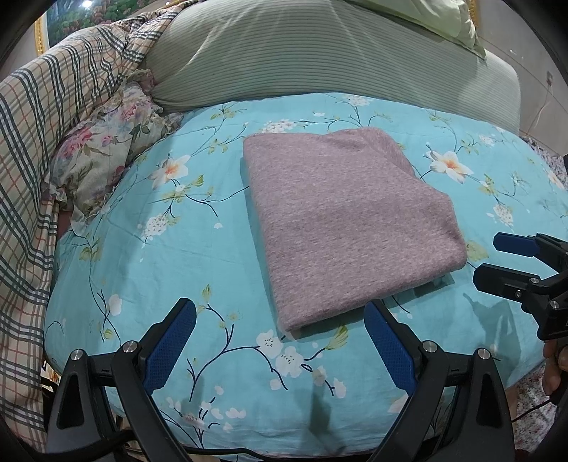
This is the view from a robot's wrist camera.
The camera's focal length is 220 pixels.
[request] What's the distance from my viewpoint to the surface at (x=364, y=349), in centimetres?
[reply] About 17.2 centimetres
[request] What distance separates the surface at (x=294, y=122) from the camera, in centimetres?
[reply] About 43.7 centimetres
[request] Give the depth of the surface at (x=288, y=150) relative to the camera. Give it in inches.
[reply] About 12.6 inches
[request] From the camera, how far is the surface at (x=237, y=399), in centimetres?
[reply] About 15.5 centimetres
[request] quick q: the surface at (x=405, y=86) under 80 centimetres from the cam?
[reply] Yes
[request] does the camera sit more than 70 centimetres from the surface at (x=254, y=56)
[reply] No
